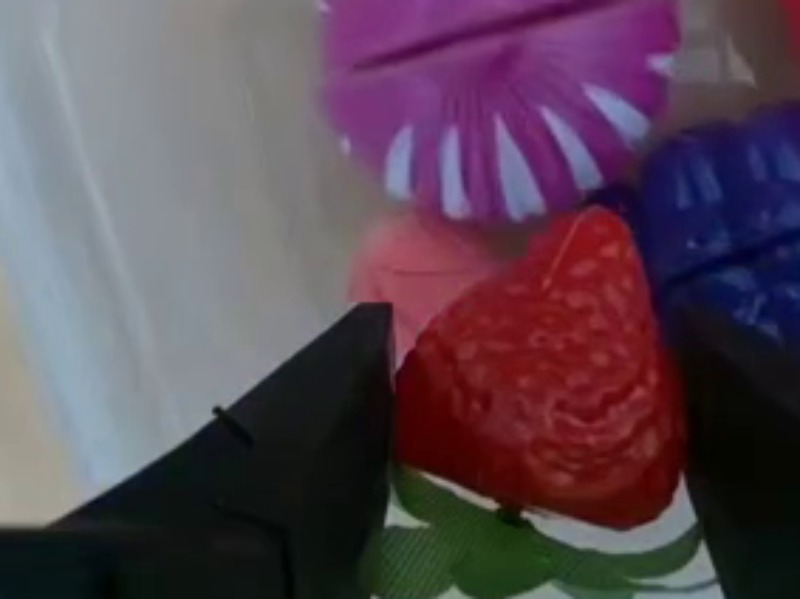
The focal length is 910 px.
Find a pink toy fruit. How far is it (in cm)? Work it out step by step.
Pixel: (498, 7)
Endpoints: (323, 28), (677, 28)
Size in pixels = 677 - 323 = 354 px
True size ≈ 4.8 cm
Distance = focal length * true size / size in pixels = 910 * 4.8 / 354 = 12.3 cm
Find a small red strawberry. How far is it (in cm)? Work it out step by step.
Pixel: (535, 385)
Endpoints: (541, 235), (541, 509)
Size in pixels = 509 - 235 = 274 px
True size ≈ 2.8 cm
Distance = focal length * true size / size in pixels = 910 * 2.8 / 274 = 9.3 cm
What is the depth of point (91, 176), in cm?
17.3
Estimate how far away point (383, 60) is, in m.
0.124
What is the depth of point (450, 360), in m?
0.090
